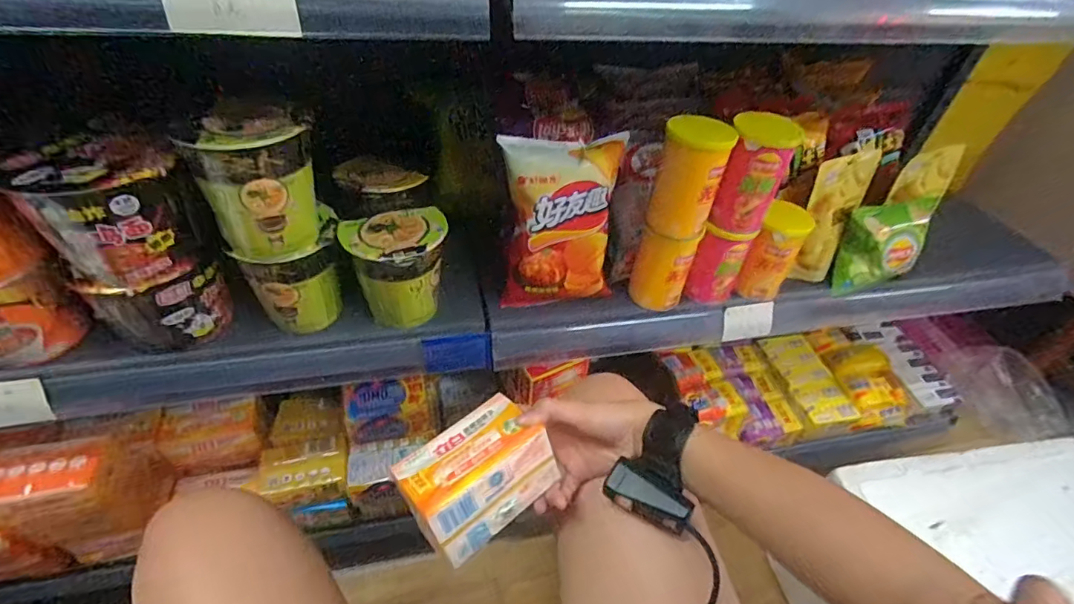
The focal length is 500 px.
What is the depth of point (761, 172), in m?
0.510
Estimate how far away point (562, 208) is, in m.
0.543
